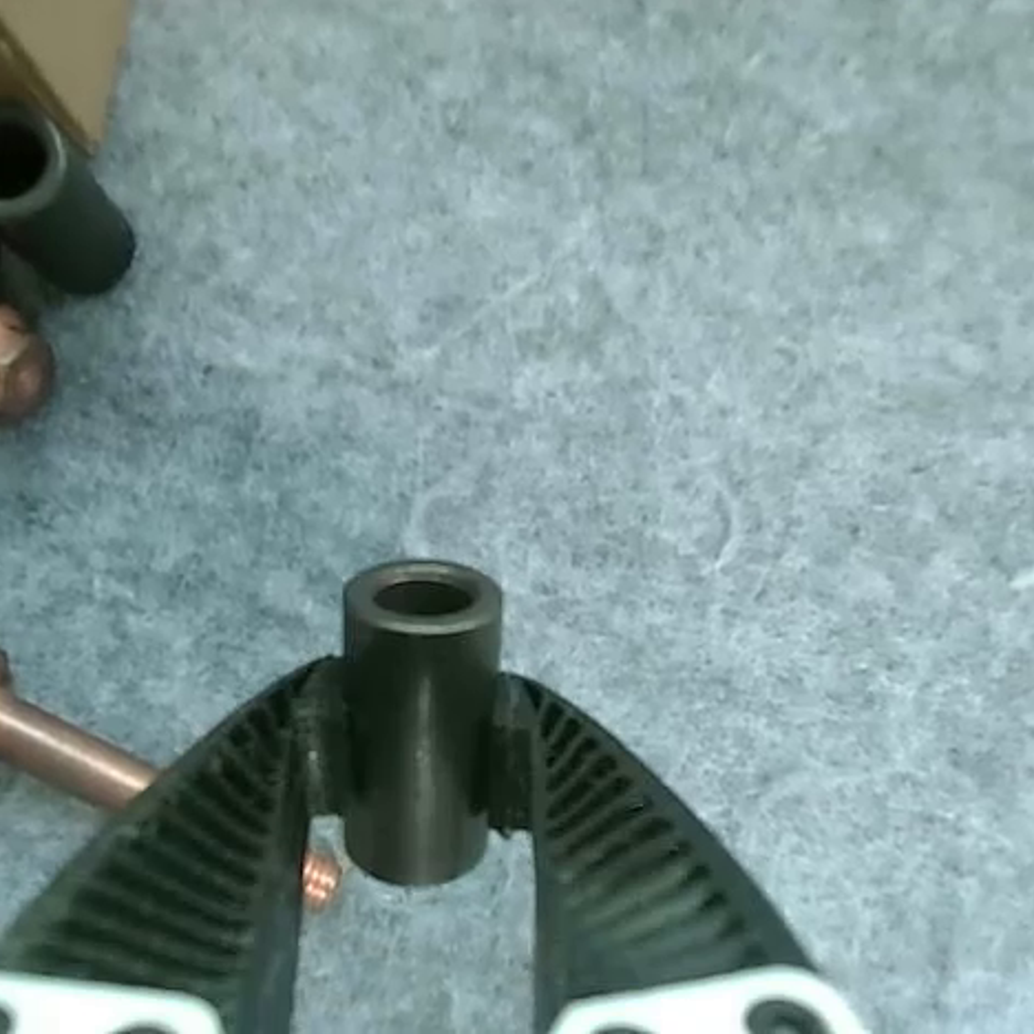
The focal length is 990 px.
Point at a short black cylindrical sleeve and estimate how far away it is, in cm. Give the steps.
Position in the image: (423, 727)
Opposite edges: (421, 562), (421, 884)
Span in the image = 884 - 562 = 322 px
True span ≈ 3.8 cm
Distance from the camera = focal length * true span / span in the image = 990 * 3.8 / 322 = 11.7 cm
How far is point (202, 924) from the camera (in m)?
0.08
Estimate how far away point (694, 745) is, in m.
0.17
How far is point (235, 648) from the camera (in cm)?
16.8
